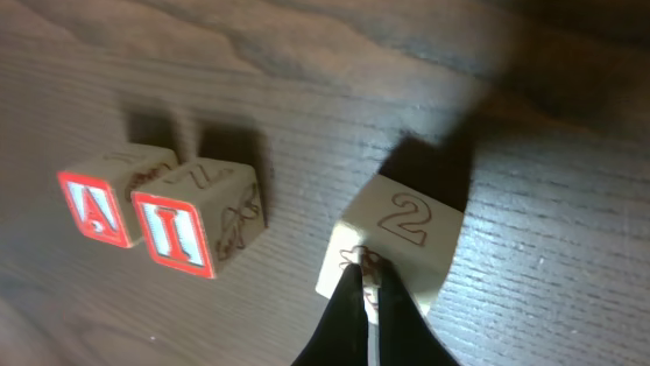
**Not the length, the width: how wide is the block at column 198, row 208 (millimeters)?**
about 41 millimeters

**distance the block at column 198, row 208 and the cube at column 395, row 225
I need it in millimeters.**
about 62 millimeters

**From this vantage point, how far off is the cube at column 395, row 225 (millimeters)?**
about 101 millimeters

